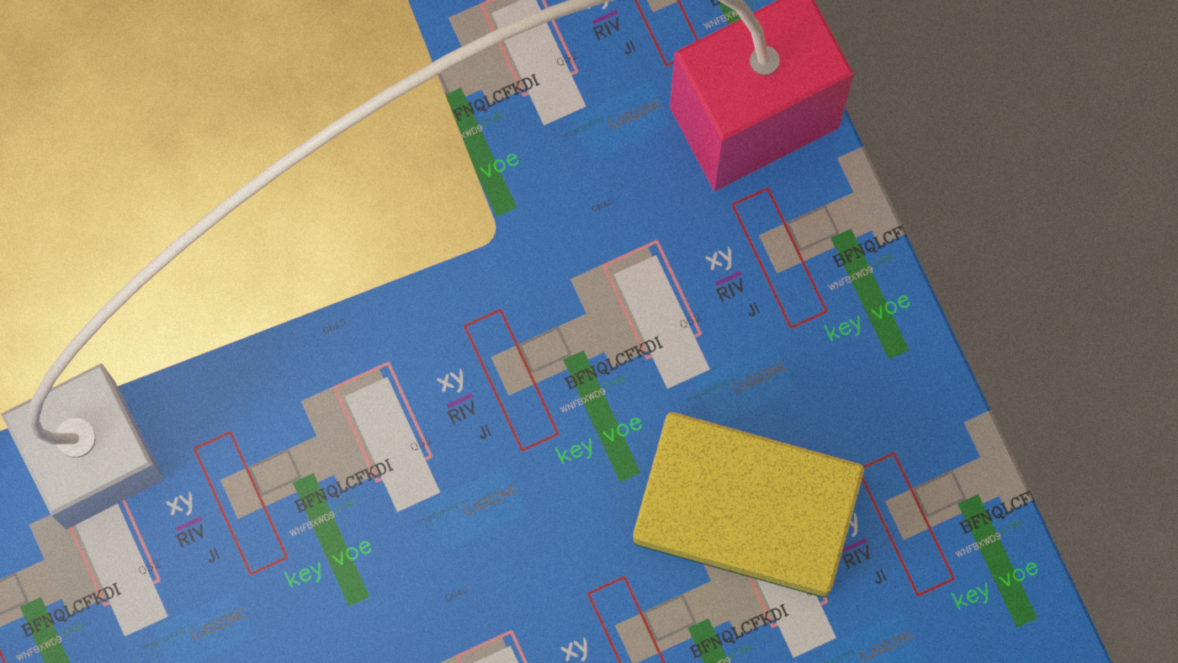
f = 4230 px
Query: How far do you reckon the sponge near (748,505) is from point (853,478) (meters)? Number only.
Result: 0.06
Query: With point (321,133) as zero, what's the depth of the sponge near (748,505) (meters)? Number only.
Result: 0.31
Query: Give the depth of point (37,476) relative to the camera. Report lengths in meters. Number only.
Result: 2.26
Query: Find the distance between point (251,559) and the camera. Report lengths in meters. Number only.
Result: 2.32
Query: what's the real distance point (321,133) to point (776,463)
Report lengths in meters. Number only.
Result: 0.42
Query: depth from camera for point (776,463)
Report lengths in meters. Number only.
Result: 2.29
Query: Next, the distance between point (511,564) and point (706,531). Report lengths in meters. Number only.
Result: 0.11
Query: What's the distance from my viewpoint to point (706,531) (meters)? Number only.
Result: 2.29
